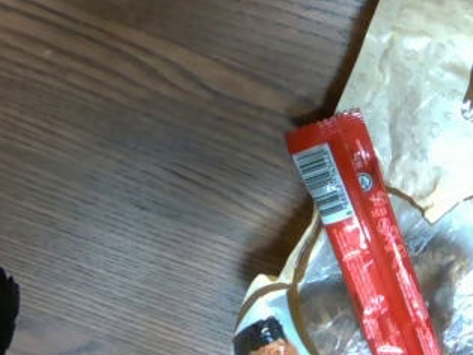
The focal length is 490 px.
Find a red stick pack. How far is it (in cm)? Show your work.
Position in the image: (332, 149)
Opposite edges: (343, 272), (404, 248)
Apparent size = √((404 − 343)² + (272 − 248)²) = 66 px
True size ≈ 2.7 cm
Distance = focal length × true size ÷ apparent size = 490 × 2.7 ÷ 66 = 20.0 cm
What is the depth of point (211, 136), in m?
0.22
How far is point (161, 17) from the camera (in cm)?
20.5
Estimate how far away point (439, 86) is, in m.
0.19
